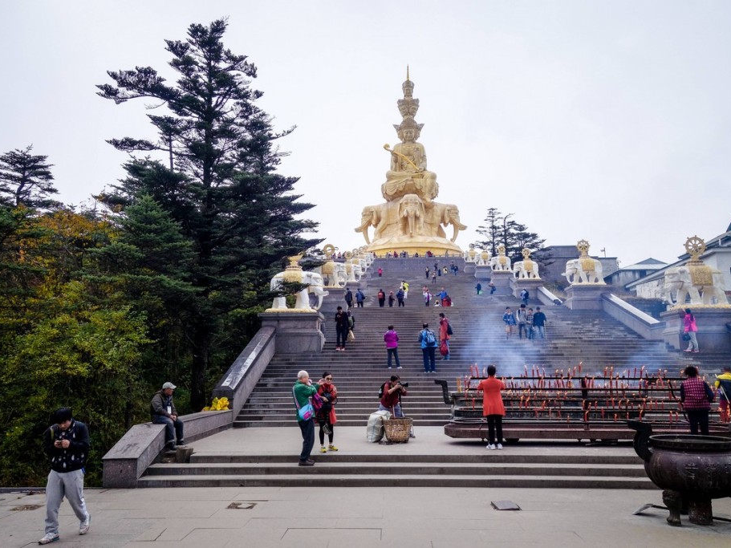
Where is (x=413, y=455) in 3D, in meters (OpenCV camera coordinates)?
(0.70, 2.65, 8.41)

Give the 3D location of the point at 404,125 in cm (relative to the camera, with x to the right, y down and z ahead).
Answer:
(310, -1172, 4546)

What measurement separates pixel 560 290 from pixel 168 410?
33.3 metres

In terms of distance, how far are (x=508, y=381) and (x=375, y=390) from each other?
314 cm

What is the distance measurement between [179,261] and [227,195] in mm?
2752

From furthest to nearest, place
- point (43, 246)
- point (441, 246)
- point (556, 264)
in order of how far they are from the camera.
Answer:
point (556, 264) > point (441, 246) > point (43, 246)

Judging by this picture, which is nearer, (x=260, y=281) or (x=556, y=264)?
(x=260, y=281)

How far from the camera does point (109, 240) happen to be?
48.9 ft

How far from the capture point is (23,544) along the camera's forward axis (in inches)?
226

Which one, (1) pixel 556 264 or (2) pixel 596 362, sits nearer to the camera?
(2) pixel 596 362

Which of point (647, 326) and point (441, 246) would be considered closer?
point (647, 326)

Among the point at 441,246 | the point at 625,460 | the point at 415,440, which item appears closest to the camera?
the point at 625,460

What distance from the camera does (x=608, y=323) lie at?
19.8 meters

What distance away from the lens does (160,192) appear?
51.8 feet

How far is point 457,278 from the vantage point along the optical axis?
31658mm

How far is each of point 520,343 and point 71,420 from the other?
13741 mm

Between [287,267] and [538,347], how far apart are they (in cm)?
794

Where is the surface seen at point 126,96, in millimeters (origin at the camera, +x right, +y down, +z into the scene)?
(-7022, -5207, 16862)

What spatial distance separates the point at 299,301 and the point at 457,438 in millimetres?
8704

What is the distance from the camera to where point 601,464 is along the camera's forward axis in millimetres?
8146

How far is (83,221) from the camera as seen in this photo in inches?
770

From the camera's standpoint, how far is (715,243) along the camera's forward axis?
33.5 m

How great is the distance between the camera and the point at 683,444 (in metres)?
5.53
